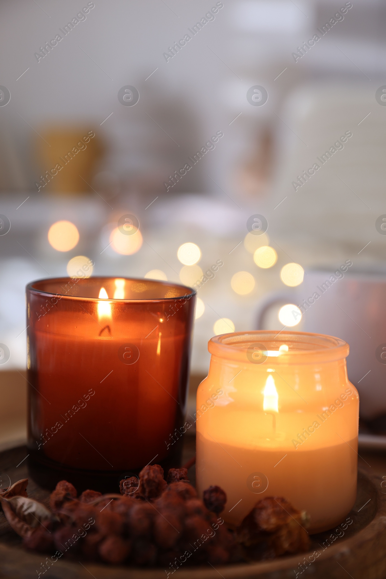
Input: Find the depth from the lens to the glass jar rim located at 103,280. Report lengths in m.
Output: 0.427
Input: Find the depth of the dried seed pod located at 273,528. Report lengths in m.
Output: 0.304
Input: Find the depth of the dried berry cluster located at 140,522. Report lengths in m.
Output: 0.288
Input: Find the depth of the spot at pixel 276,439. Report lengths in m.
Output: 0.333
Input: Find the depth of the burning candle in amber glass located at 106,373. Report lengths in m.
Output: 0.358
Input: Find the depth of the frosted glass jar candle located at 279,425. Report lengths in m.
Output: 0.334
